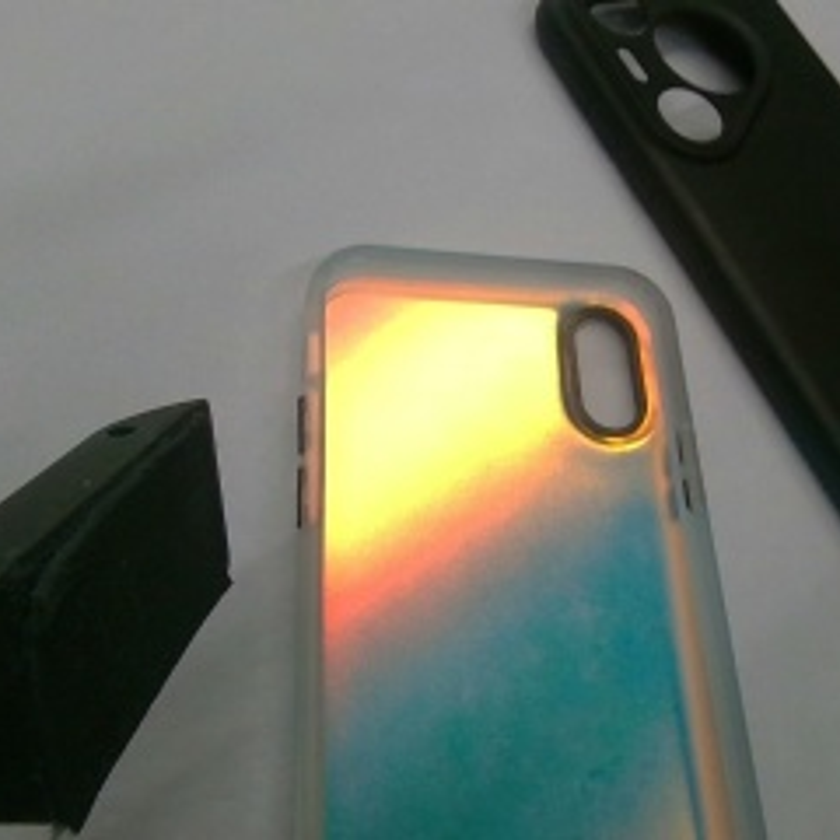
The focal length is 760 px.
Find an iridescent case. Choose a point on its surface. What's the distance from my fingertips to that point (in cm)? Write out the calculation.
Where the fingertips would meet: pixel (565, 470), depth ≈ 11.4 cm
Iridescent case: pixel (523, 708), depth ≈ 12.9 cm
Ahead = object depth − fingertip depth = 12.9 − 11.4 = 1.5 cm
Right of the fingertips ≈ -0.6 cm
Down from the fingertips ≈ 4.2 cm
Distance = √(ahead² + right² + down²) = √(1.5² + (-0.6)² + 4.2²) = 4.5 cm
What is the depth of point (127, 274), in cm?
14.2
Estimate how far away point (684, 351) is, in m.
0.169
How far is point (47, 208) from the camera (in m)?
0.143
